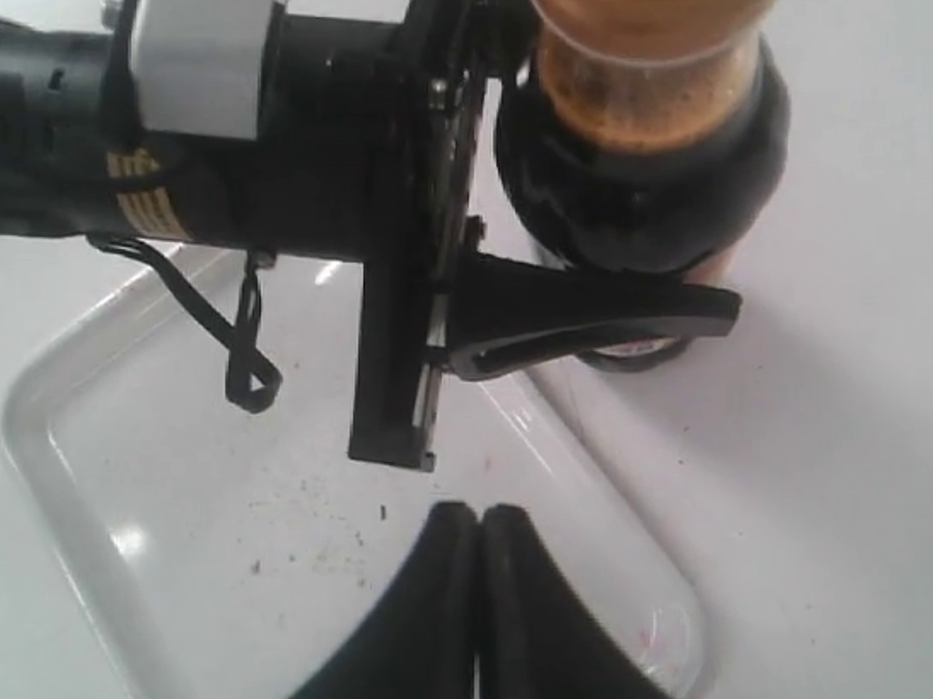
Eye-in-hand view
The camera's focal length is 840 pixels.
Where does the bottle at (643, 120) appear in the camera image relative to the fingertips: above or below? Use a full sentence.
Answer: In the camera image, the bottle at (643, 120) is above the fingertips.
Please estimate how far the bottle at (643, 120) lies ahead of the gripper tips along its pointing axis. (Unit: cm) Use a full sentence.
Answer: Looking down the gripper's axis, the fingertips are behind the bottle at (643, 120) by 5.6 cm.
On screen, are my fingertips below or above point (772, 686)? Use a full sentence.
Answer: In the 2D image, the fingertips are above point (772, 686).
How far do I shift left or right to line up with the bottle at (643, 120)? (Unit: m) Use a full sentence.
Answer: The left-right offset of the bottle at (643, 120) with respect to the end effector is 0.032 m right.
